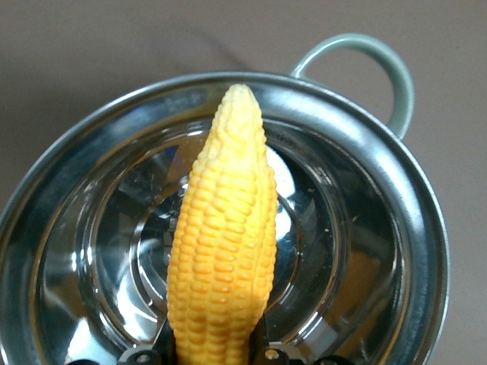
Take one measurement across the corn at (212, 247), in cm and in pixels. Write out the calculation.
True span ≈ 4.1 cm
Endpoints: (173, 244), (274, 253)
Span in pixels = √((274 − 173)² + (253 − 244)²) = 101 px
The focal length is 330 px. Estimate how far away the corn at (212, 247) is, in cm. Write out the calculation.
Depth = focal length × true span / span in pixels = 330 × 4.1 / 101 = 13.4 cm
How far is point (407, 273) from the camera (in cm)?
19.1
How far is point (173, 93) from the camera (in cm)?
14.4
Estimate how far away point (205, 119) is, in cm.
16.1
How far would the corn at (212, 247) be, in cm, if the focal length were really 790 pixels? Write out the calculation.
Depth = focal length × true span / span in pixels = 790 × 4.1 / 101 = 32.1 cm
